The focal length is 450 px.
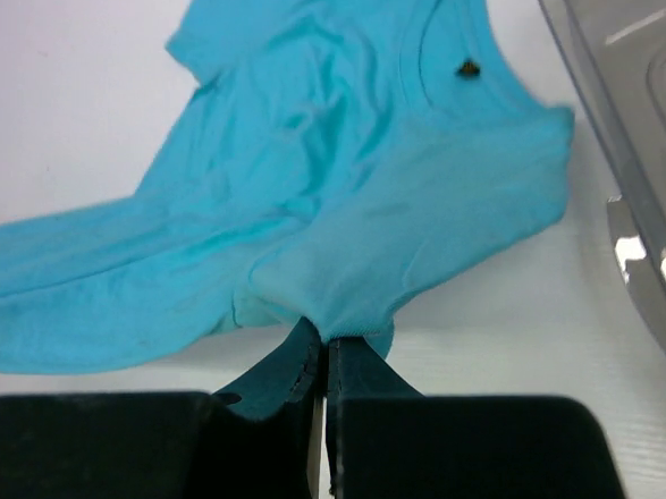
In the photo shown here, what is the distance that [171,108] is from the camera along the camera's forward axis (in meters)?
0.50

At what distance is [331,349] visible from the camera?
0.10 meters

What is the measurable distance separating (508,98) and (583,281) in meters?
0.15

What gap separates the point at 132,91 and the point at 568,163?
0.47 m

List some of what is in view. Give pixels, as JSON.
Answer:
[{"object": "cloth", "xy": [354, 185]}]

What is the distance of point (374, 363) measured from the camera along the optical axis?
93mm

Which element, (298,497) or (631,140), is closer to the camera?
(298,497)

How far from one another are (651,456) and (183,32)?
577 millimetres

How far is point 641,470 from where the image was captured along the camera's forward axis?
0.29 m

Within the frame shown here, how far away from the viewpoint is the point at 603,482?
0.03 meters

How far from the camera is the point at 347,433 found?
3.2cm

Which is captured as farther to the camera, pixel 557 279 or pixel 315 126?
pixel 315 126

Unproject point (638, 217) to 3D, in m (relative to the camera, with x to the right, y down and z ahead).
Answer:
(0.213, -0.023, 0.304)

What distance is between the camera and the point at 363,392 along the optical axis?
77 millimetres

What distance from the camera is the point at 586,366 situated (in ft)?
1.01

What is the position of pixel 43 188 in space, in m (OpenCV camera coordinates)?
(-0.367, -0.077, 0.576)

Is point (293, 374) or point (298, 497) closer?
point (298, 497)

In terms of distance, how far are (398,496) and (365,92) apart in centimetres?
39.7
